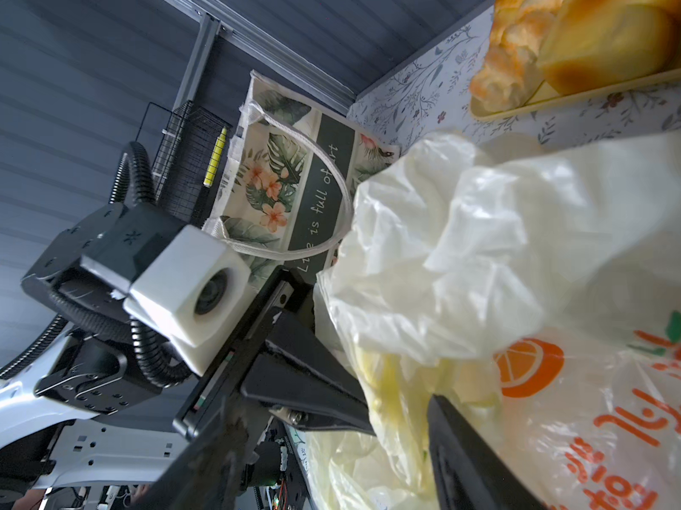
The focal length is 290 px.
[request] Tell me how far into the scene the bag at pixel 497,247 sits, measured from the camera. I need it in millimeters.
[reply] 68 millimeters.
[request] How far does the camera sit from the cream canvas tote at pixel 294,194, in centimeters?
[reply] 41.2 centimeters.
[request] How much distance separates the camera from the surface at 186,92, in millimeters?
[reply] 639 millimeters.
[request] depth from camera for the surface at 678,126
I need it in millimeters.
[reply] 195 millimeters.
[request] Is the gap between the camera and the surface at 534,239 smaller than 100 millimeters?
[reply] Yes.
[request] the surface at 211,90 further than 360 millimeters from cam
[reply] Yes.
